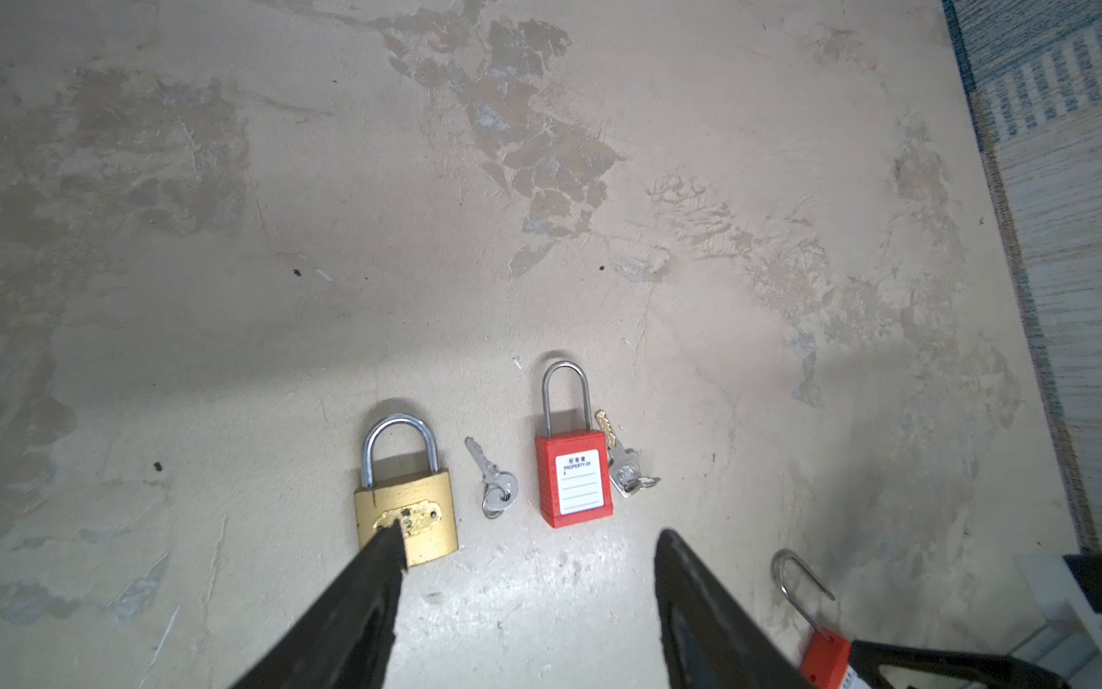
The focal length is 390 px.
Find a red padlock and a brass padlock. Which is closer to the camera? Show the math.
Red padlock: pixel (571, 455), depth ≈ 22.2 cm
Brass padlock: pixel (415, 503), depth ≈ 19.7 cm
Comparison: 19.7 < 22.2
Closer to the camera: brass padlock
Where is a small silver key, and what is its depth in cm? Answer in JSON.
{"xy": [503, 486], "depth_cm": 22.7}
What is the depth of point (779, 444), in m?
0.291
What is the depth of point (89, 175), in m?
0.188
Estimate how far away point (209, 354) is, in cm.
19.4
